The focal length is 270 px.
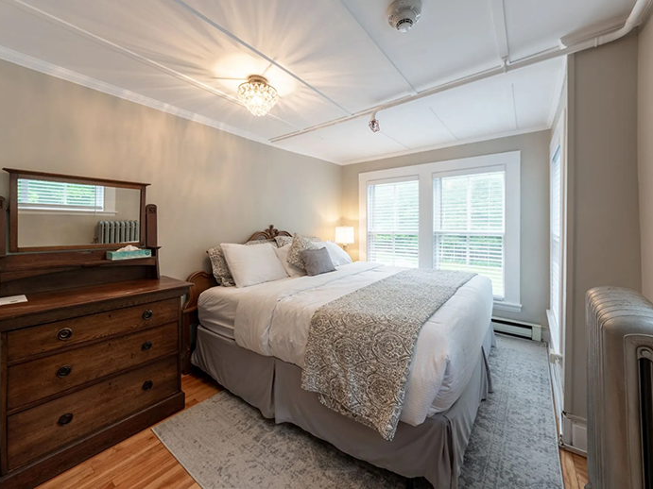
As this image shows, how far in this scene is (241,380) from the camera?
7.18 ft

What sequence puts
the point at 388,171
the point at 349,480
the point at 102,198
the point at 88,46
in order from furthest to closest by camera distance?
1. the point at 388,171
2. the point at 102,198
3. the point at 88,46
4. the point at 349,480

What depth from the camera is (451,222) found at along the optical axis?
3841mm

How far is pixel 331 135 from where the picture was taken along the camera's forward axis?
3458 mm

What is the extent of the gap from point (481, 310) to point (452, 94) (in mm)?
1855

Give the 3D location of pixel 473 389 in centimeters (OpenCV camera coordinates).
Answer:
(95, 93, 175)

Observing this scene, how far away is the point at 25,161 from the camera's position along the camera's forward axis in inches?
75.0

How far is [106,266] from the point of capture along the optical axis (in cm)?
220

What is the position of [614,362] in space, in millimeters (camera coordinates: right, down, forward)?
(757, 311, 710)

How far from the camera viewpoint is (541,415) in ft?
6.52

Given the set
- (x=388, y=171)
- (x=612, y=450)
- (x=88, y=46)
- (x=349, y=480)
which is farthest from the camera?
(x=388, y=171)

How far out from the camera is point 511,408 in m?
2.07

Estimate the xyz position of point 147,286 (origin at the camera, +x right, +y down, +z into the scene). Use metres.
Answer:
(-1.35, 0.32, 2.07)

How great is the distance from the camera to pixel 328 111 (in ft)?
9.00

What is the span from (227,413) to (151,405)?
529mm

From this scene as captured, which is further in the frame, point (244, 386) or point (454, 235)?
point (454, 235)

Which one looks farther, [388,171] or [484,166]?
[388,171]

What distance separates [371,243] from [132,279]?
3.42 meters

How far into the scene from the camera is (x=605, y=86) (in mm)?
1602

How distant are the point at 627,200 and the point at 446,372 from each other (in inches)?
57.5

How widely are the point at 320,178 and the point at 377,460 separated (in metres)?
3.77

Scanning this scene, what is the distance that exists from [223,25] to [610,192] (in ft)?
8.04

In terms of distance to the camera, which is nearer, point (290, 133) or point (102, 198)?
point (102, 198)
